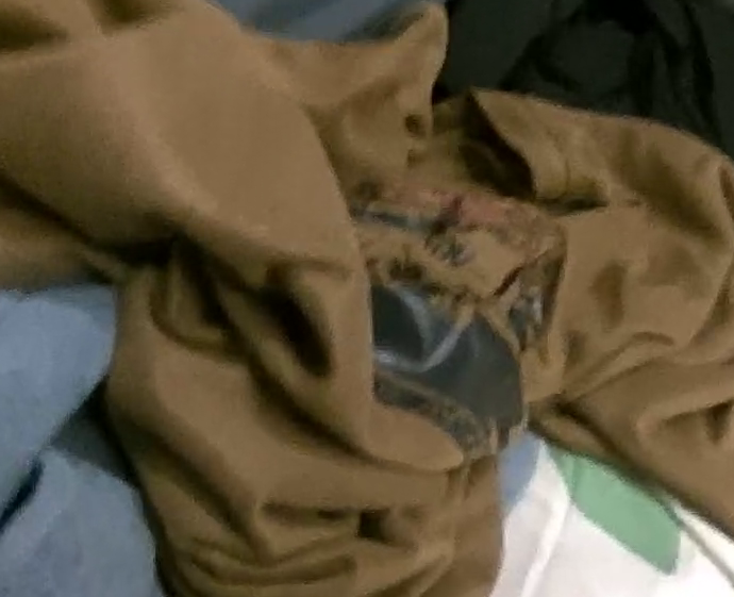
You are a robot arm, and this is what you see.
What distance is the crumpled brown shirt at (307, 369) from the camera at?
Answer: It's roughly 0.178 metres from the lens.
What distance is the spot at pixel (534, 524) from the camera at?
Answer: It's roughly 0.267 metres from the lens.
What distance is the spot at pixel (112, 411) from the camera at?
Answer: It's roughly 0.182 metres from the lens.
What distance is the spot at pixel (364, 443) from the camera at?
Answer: It's roughly 0.184 metres from the lens.
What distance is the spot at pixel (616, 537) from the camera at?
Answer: It's roughly 0.268 metres from the lens.
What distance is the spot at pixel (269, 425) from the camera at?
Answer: It's roughly 0.180 metres from the lens.
